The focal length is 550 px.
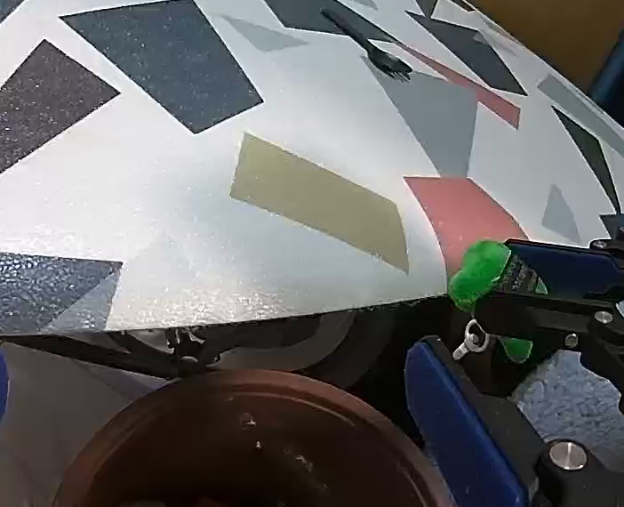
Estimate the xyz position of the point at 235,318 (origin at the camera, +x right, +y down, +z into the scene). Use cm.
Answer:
(-2.7, 2.4, 19.7)

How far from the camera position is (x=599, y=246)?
0.730 ft

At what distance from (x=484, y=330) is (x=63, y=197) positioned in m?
0.166

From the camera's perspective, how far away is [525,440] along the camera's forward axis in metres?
0.088

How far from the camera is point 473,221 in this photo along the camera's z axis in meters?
0.289

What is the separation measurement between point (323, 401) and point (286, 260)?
182mm

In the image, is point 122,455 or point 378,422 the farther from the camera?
point 378,422

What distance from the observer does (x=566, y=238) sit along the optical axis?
324mm

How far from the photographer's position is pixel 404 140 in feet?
1.041

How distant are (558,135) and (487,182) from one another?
16.9 centimetres

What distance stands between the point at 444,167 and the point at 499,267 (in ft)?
0.378

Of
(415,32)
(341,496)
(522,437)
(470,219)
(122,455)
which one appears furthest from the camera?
(415,32)

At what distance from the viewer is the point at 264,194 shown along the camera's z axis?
23.5 centimetres

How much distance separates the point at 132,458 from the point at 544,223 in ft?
0.998

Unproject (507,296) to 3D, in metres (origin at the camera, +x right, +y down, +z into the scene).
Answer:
(0.072, 0.017, 0.193)

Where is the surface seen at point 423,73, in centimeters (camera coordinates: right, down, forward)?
(9.2, -13.8, 41.0)

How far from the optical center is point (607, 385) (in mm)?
320

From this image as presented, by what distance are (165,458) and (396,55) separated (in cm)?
36.0

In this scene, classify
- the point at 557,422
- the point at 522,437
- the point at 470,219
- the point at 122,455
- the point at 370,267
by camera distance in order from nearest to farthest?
the point at 522,437, the point at 370,267, the point at 470,219, the point at 122,455, the point at 557,422

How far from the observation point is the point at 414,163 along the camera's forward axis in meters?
0.304

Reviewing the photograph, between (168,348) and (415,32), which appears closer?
(168,348)

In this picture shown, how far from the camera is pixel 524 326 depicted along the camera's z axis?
0.617ft

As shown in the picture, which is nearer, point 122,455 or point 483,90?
point 122,455
